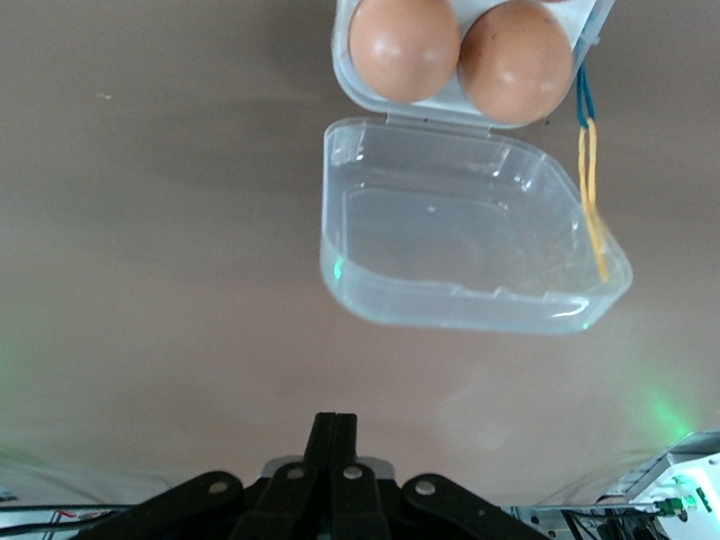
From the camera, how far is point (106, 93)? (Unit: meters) Roughly 0.214 m.
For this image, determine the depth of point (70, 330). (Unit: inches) Roughly 13.2 in.
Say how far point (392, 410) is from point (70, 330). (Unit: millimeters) Roughly 296 mm.
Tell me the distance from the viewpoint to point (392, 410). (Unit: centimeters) Roughly 44.7 cm.
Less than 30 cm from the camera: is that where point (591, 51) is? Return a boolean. True
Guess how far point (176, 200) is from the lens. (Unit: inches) Roughly 10.2 in.
